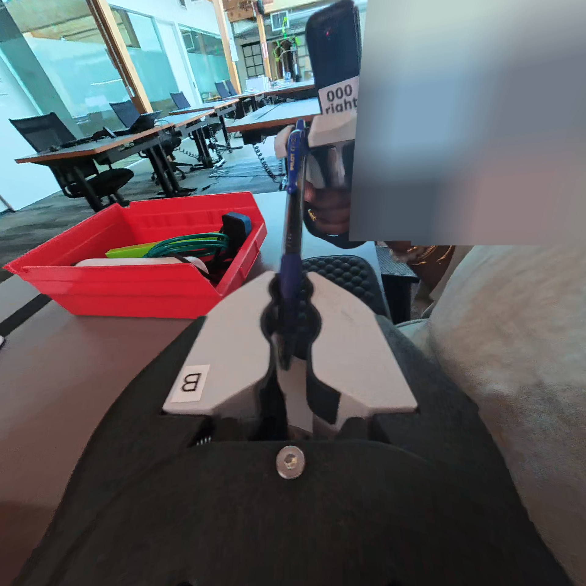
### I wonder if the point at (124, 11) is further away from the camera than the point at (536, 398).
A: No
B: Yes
B

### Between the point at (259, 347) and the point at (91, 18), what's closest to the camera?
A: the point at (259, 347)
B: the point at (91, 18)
A

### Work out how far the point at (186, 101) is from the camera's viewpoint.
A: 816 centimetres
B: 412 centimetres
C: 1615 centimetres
B

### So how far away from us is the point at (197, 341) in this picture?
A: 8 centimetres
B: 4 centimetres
A

